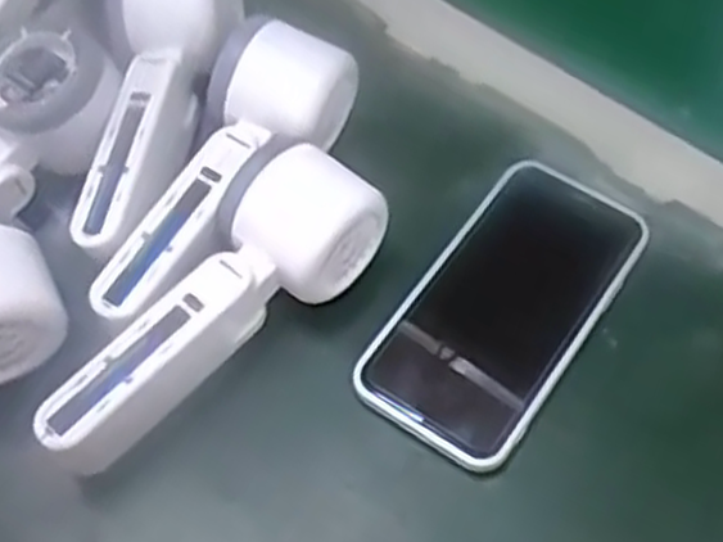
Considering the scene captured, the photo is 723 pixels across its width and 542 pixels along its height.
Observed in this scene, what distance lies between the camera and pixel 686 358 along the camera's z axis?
41.8 cm

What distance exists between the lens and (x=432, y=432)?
39.9 centimetres

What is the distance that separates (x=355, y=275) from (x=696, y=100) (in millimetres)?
838

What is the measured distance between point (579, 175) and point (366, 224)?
110 mm

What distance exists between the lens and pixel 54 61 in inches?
16.80

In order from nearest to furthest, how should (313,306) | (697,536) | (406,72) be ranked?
(697,536) < (313,306) < (406,72)

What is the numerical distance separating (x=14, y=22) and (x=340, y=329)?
19.3cm

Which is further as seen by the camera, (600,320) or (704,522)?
(600,320)

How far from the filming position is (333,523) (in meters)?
0.385

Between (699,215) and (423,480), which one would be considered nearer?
(423,480)

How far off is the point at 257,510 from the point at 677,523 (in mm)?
167

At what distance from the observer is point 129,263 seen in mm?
400

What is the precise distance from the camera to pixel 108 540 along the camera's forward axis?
38.3cm

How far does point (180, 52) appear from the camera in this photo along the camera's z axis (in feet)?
1.503

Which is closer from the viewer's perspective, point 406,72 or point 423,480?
point 423,480

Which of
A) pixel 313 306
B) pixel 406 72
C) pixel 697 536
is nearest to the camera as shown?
pixel 697 536

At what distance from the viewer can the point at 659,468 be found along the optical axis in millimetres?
397

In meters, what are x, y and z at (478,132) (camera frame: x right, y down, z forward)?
(0.057, -0.067, 0.473)

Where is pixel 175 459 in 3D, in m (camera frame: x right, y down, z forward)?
(-0.075, 0.075, 0.397)

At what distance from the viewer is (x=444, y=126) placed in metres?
0.475

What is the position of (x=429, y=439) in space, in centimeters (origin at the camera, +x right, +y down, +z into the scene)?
(2.8, 6.9, 39.7)

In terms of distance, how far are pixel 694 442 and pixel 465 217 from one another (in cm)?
14.0

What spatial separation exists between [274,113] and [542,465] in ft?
0.629
